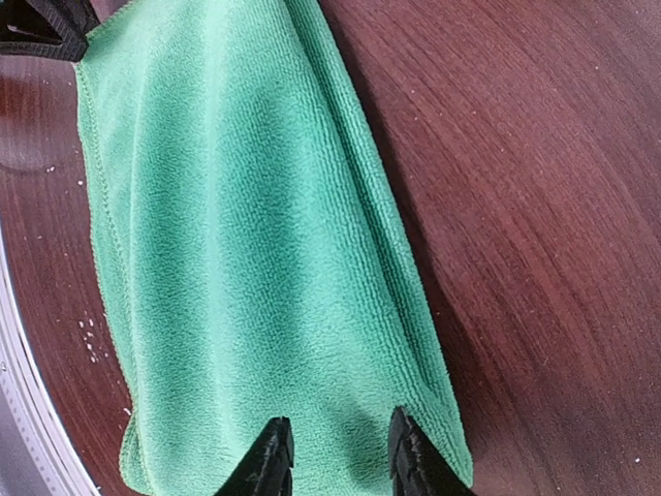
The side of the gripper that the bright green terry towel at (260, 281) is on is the left.
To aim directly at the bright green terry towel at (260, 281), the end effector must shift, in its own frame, up.
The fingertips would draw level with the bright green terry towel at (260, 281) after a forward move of 1.4in.
